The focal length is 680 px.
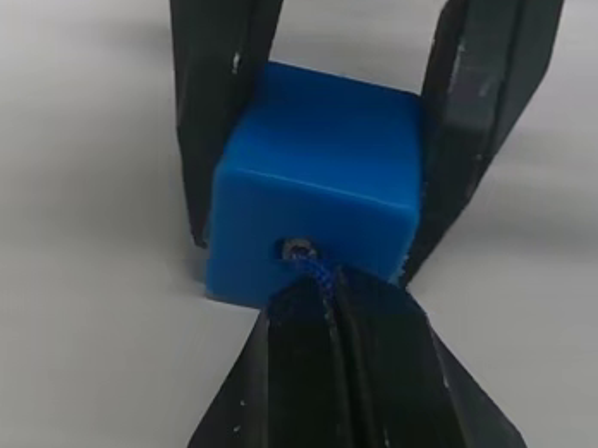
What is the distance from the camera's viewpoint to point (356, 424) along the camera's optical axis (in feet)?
0.210

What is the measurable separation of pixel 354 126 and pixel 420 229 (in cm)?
1.9

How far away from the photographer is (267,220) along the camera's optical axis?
0.324 feet

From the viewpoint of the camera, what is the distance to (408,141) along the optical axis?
0.346 ft

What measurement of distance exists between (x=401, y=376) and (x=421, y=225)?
1.64 inches

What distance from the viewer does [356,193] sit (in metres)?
0.095

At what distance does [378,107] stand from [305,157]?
20mm

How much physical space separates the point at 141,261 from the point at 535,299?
0.069 metres

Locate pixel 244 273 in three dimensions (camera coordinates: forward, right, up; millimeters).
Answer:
(107, -9, -8)

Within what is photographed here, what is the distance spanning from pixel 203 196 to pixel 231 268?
0.041 feet

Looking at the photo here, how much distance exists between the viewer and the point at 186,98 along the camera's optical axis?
0.102 m

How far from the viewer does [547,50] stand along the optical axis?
100mm

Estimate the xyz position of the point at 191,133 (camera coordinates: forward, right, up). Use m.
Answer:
(0.103, -0.017, 0.014)

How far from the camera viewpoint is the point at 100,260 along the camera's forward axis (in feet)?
0.374

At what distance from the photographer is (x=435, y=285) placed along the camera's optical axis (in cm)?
12.1

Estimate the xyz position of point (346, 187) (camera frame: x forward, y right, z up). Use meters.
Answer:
(0.095, 0.006, 0.005)

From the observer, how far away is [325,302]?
84mm
